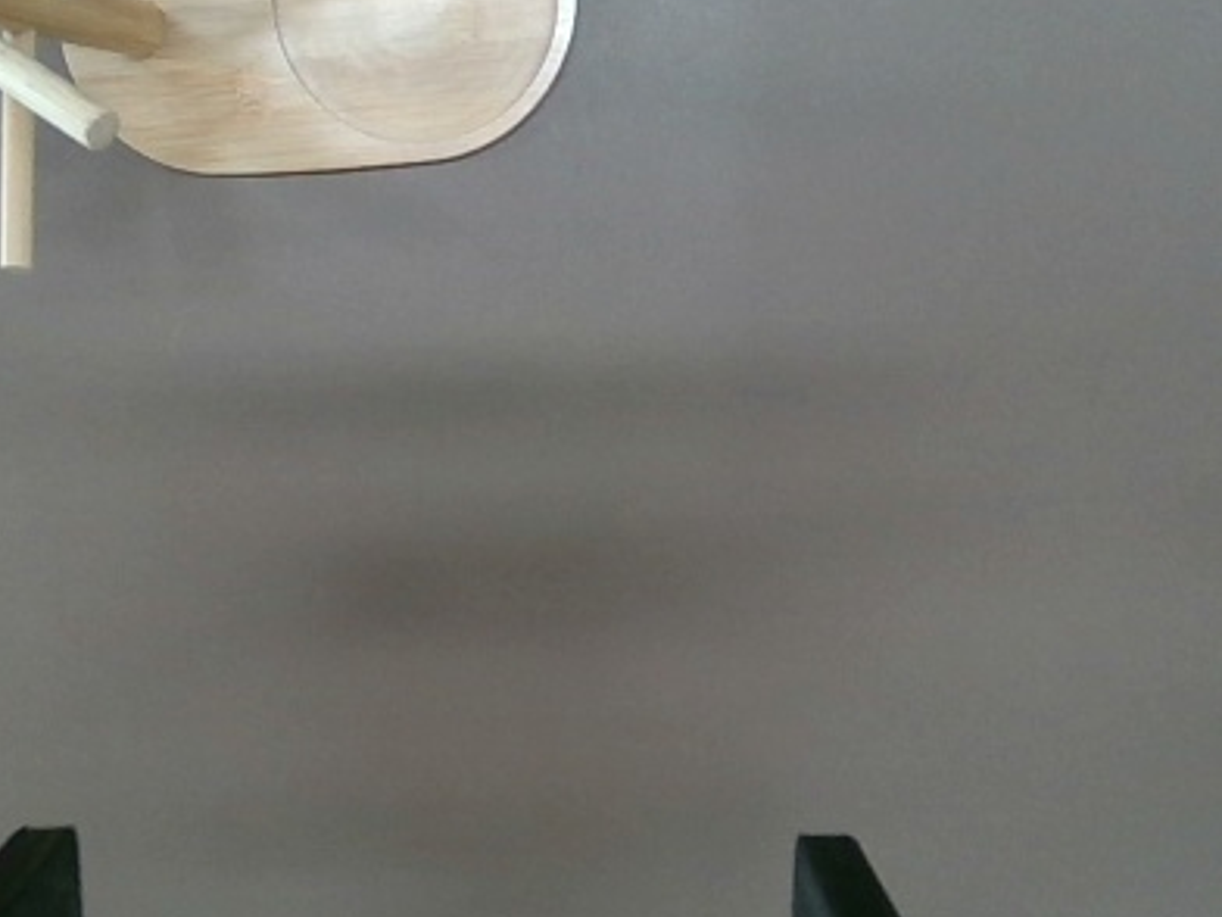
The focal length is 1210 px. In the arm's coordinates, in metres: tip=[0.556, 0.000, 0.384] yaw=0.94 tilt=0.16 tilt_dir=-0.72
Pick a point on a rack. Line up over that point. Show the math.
Rack: at (356, 1)
Where the gripper would land: (508, 331)
Error right in the image ≈ -0.058 m
Error up in the image ≈ 0.141 m
Image right, in the arm's axes = (cos(yaw), sin(yaw)) = (cos(0.94), sin(0.94)) = (0.590, 0.808)
Image up, in the arm's axes = (-sin(yaw), cos(yaw)) = (-0.808, 0.590)
Move = error right × image right + error up × image up = -0.058 × (0.590, 0.808) + 0.141 × (-0.808, 0.590) = (-0.148, 0.036) m
Target = tip + move = (0.556, 0.000) + (-0.148, 0.036) = (0.408, 0.036) m
Distance to move = √((-0.148)² + 0.036²) = 0.152 m
Already lined up (within 0.02 m)? 0.152 ≥ 0.02, so no
